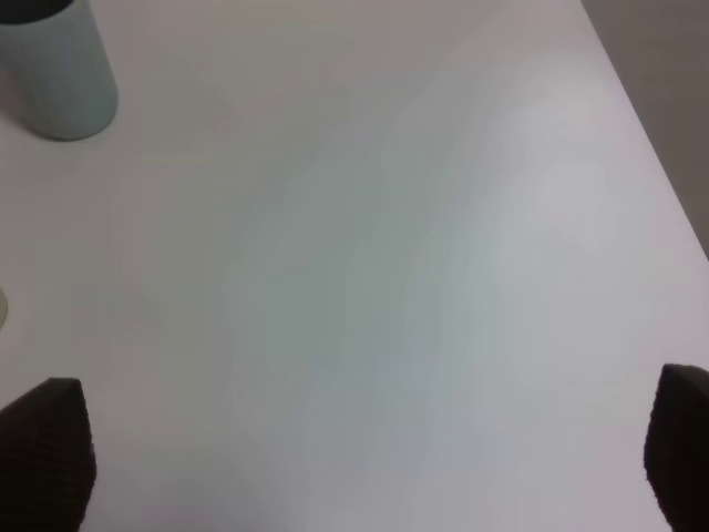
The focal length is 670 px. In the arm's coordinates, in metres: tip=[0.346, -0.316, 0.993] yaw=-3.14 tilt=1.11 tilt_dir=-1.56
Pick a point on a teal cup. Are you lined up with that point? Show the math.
Teal cup: pixel (54, 67)
Going straight down, the gripper lands: below the picture
Error right in the picture ≈ -0.178 m
Error up in the picture ≈ 0.310 m
Picture right, in the arm's axes = (cos(yaw), sin(yaw)) = (cos(-3.14), sin(-3.14)) = (-1.000, -0.002)
Picture up, in the arm's axes = (-sin(yaw), cos(yaw)) = (0.002, -1.000)
Move = error right × picture right + error up × picture up = -0.178 × (-1.000, -0.002) + 0.310 × (0.002, -1.000) = (0.179, -0.310) m
New position = tip + move = (0.346, -0.316) + (0.179, -0.310) = (0.525, -0.626) m
Length of the move = √(0.179² + (-0.310)²) = 0.358 m
Lined up (within 0.02 m)? 0.358 ≥ 0.02, so no
